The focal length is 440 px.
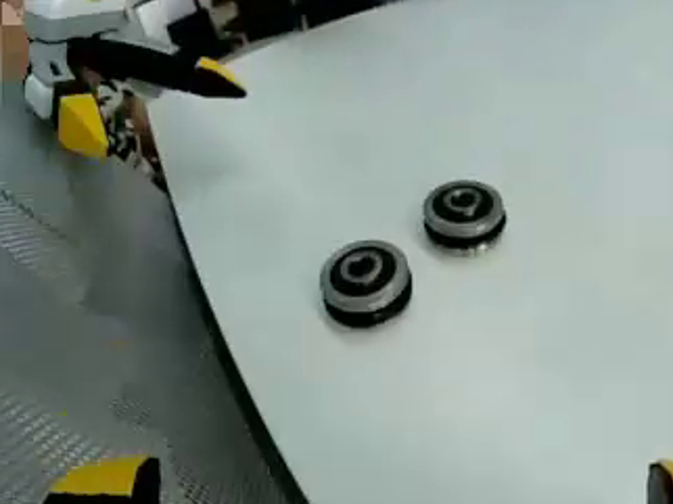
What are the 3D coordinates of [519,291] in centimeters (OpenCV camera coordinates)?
(8.5, 1.9, 19.4)

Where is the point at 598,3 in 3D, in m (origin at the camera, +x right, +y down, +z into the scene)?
(0.381, -0.383, 0.506)

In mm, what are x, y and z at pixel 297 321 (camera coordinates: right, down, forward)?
(-19, 34, 215)

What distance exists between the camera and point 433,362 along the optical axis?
0.18m

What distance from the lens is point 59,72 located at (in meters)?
0.22

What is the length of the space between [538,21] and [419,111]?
28.4cm

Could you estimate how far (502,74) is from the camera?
0.36 metres

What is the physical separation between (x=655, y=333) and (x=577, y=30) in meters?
0.43

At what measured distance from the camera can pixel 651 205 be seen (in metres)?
0.21

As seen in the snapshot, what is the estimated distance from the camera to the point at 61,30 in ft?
0.77

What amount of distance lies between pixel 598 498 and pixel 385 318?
0.12m

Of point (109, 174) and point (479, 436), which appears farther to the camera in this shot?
point (109, 174)

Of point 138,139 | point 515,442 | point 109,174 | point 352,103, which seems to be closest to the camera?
point 515,442

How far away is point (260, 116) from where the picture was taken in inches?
15.85

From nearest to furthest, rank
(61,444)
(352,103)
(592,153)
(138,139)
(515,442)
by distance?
(61,444) < (515,442) < (592,153) < (352,103) < (138,139)

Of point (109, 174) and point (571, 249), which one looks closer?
point (571, 249)

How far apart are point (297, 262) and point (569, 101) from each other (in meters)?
0.25

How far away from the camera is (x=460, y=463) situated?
0.15 m

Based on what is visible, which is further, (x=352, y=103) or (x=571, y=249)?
(x=352, y=103)

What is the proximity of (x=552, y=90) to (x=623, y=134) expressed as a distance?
3.31 inches

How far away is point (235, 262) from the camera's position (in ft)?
0.85

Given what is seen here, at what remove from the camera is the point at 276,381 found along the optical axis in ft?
0.64

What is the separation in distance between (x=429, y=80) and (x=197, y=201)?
0.751ft
